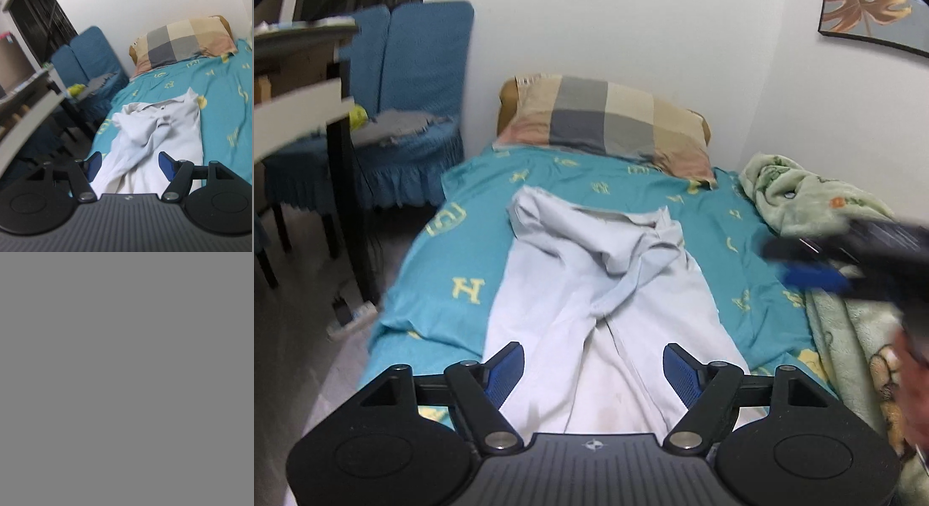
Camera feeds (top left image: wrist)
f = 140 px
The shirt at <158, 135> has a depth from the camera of 13.6 in.
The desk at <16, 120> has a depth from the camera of 23.4 in.
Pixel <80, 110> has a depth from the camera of 46.2 in.
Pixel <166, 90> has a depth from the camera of 23.4 in.
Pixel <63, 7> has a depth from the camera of 39.0 in.
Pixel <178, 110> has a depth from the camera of 14.7 in.
